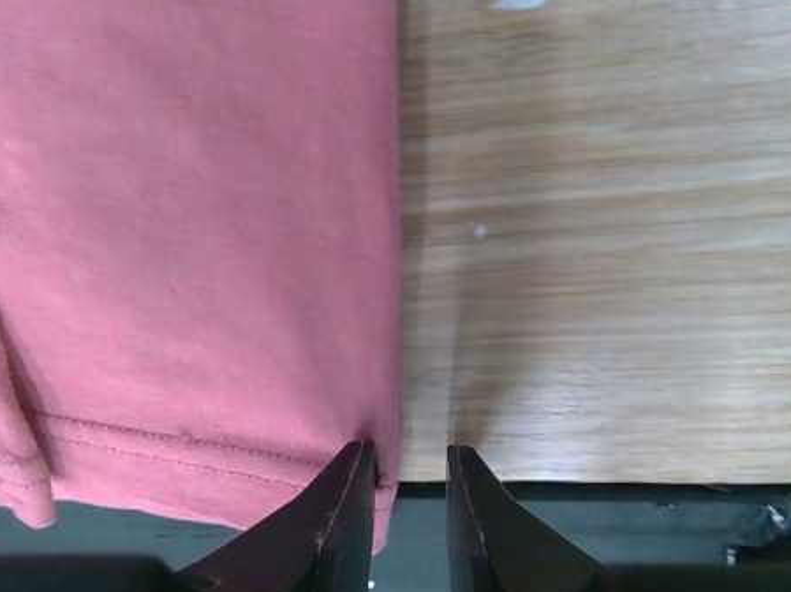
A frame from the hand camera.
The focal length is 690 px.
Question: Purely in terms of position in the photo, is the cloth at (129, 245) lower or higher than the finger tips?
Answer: The cloth at (129, 245) is higher in the photo.

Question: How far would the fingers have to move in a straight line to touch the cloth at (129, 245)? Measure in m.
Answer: Something like 0.070m.

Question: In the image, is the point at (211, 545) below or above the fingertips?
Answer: The point at (211, 545) appears below the fingertips in the image.

